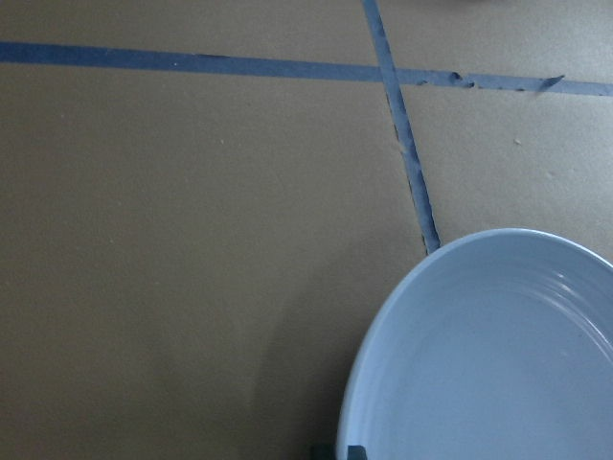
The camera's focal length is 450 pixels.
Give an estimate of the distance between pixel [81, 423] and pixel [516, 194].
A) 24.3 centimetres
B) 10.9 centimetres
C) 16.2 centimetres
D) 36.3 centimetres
A

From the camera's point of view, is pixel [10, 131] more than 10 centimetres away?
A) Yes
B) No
A

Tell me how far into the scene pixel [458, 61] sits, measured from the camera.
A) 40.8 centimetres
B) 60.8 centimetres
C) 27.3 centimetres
C

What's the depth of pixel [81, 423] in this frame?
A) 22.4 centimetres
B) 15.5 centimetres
B

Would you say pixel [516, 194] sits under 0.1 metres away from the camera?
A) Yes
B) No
B

